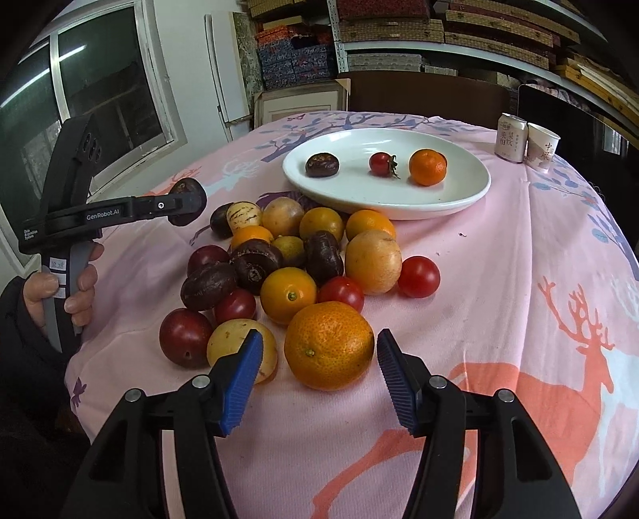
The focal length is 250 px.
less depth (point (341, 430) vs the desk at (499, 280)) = point (341, 430)
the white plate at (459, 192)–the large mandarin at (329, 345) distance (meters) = 0.238
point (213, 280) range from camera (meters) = 0.138
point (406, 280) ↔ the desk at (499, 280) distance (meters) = 0.084
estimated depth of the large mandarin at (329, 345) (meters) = 0.107
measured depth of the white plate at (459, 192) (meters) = 0.239
